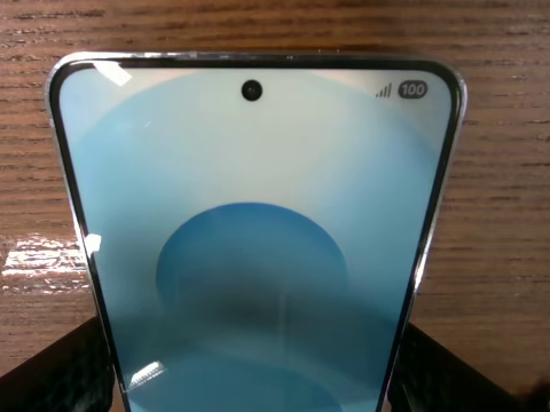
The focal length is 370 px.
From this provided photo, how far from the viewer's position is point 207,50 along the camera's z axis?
0.067 m

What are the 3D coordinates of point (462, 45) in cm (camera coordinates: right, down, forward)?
(3.5, -3.0, 7.1)

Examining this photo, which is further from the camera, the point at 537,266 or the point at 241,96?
the point at 537,266

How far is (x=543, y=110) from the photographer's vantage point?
79mm

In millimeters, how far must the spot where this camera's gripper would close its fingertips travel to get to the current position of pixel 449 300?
54

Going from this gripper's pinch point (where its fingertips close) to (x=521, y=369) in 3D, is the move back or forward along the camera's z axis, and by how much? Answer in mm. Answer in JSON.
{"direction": "forward", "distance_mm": 22}

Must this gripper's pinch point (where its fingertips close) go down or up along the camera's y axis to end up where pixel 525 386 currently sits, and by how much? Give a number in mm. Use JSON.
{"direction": "down", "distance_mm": 23}

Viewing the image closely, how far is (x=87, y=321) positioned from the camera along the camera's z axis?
86mm

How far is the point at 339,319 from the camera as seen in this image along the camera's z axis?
86 mm

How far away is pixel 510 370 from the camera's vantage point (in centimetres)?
11.6

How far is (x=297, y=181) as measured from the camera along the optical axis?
2.80 inches

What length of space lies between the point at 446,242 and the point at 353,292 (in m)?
0.028

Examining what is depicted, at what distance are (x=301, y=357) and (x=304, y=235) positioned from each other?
0.034 meters

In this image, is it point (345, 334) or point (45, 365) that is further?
point (345, 334)

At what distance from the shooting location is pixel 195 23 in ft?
0.213

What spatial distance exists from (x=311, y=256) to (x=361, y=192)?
0.055ft

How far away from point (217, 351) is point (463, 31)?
0.085 metres

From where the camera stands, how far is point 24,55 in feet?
0.212

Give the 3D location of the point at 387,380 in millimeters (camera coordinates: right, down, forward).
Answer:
(28, 43, 93)

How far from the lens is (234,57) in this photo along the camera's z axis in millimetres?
62

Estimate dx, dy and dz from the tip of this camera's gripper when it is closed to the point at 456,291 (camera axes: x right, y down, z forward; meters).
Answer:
(0.054, -0.012, 0.005)

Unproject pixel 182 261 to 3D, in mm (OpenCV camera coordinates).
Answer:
(-19, 12, 77)

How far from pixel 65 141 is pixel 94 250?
2.3 centimetres

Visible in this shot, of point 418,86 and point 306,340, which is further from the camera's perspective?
point 306,340

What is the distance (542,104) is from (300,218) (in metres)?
0.055
